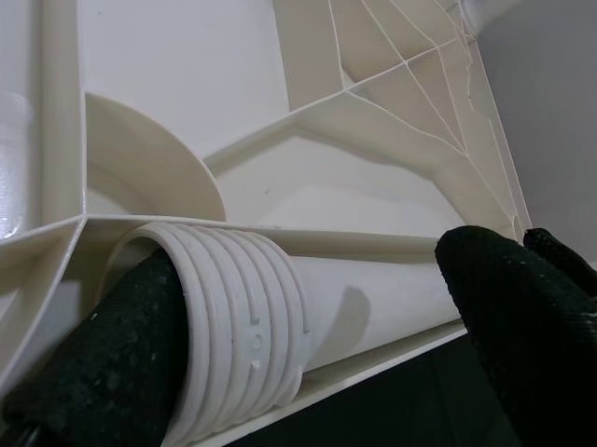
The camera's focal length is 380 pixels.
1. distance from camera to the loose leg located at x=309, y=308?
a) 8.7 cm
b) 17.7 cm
a) 8.7 cm
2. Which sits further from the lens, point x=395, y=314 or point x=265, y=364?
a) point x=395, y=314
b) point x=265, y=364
a) point x=395, y=314
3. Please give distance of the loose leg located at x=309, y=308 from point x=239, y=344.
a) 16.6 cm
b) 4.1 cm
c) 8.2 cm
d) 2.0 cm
d) 2.0 cm
